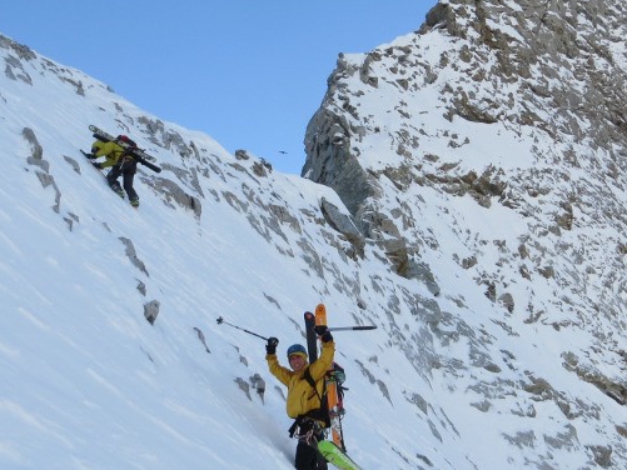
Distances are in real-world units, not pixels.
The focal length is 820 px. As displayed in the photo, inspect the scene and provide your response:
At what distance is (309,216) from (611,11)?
21.7 metres

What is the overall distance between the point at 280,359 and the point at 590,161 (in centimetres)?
2082

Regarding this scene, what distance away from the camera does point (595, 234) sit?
27369 mm

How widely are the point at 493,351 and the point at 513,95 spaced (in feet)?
43.7

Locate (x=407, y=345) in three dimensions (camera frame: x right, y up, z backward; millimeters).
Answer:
(2240, -2639, -19278)

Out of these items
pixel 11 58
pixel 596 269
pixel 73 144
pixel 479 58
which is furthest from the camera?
pixel 479 58

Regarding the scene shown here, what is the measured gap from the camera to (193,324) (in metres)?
11.3

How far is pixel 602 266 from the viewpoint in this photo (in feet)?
86.3

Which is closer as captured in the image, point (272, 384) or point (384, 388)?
point (272, 384)

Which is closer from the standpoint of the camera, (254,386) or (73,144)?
(254,386)

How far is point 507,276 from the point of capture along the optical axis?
24.5 meters

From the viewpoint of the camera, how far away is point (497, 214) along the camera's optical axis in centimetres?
2644

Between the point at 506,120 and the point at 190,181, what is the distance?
15.4 meters

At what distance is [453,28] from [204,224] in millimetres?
18997

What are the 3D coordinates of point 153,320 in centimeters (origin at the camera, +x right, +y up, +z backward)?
(-190, -104, -1017)

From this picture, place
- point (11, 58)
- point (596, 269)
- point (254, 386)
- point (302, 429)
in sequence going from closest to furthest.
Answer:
point (302, 429) → point (254, 386) → point (11, 58) → point (596, 269)

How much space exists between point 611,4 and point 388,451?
30.1m

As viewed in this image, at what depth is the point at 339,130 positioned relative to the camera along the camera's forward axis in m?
26.3

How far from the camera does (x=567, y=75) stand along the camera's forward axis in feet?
107

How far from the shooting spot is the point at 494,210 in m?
26.6

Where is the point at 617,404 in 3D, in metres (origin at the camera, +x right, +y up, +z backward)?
(8.52, -4.77, -22.02)

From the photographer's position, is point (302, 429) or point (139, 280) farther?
point (139, 280)

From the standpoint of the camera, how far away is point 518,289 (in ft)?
79.5
